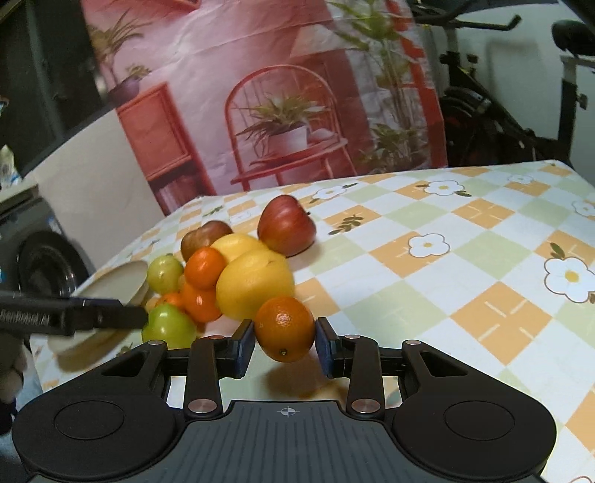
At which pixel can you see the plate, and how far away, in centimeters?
[125, 279], 39.4 centimeters

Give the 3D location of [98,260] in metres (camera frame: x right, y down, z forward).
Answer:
(-0.981, 0.004, 1.233)

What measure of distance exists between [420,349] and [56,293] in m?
1.50

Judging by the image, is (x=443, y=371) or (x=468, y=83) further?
(x=468, y=83)

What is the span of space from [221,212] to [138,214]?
0.88 metres

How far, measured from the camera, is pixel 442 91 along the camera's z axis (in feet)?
3.13

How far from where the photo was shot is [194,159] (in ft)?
2.90

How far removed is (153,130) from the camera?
2.624 ft

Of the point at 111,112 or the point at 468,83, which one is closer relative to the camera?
the point at 468,83

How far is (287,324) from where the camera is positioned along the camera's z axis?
0.13 meters

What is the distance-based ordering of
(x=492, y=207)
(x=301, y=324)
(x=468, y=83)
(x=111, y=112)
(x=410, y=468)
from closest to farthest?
(x=410, y=468) → (x=301, y=324) → (x=492, y=207) → (x=468, y=83) → (x=111, y=112)

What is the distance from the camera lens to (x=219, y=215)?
520 mm

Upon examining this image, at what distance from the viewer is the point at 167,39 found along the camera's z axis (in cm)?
66.2

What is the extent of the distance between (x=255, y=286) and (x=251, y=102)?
86.0 cm

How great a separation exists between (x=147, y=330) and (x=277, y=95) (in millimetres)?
908

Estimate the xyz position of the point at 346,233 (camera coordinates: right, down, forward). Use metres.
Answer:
(0.068, -0.029, 0.302)

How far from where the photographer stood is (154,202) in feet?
3.86

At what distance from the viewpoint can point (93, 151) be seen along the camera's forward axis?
3.313 feet
